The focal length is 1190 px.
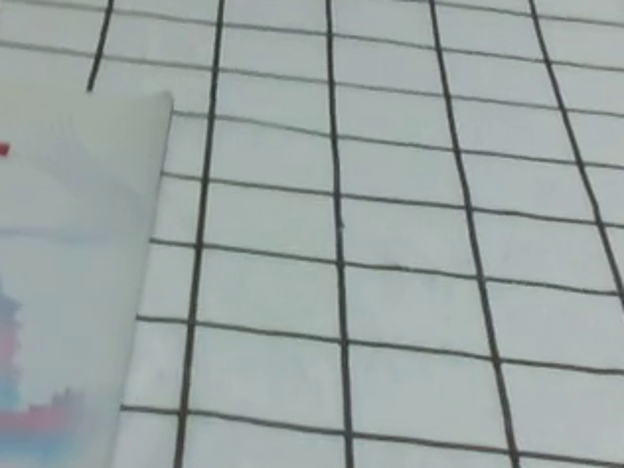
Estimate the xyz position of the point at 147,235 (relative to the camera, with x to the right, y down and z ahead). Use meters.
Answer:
(-0.054, 0.000, 0.393)

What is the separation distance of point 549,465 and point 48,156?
0.195 meters

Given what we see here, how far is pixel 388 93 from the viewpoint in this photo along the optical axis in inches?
19.41

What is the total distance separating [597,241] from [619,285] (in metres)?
0.024

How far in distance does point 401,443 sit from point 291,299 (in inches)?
2.55

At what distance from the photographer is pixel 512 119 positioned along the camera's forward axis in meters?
0.492

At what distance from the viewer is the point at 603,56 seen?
1.787 ft

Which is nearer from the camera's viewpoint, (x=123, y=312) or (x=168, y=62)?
(x=123, y=312)

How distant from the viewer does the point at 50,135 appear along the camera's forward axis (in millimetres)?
421

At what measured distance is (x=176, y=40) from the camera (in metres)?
0.498

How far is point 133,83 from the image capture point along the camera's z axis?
46.7 cm

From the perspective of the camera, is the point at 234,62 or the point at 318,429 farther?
the point at 234,62

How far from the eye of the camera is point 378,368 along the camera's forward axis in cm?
36.6

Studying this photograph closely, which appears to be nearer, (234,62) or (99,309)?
(99,309)

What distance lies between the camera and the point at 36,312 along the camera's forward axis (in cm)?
35.0

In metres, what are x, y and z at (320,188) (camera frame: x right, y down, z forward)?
(0.003, -0.016, 0.435)

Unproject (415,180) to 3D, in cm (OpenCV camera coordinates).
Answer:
(3.8, -1.9, 44.8)

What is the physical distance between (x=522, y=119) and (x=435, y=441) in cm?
18.7

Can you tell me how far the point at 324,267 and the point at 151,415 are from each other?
0.092 metres

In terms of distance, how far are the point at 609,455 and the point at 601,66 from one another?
0.230 meters

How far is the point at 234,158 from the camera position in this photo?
440mm
